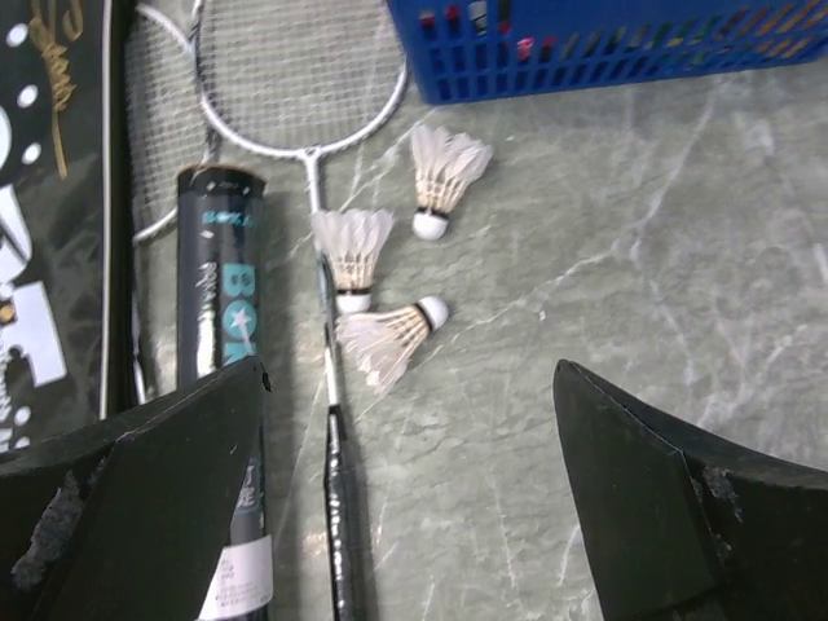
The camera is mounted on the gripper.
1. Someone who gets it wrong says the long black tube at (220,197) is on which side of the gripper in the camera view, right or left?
right
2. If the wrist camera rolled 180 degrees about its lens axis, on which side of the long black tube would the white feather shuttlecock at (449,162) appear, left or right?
left
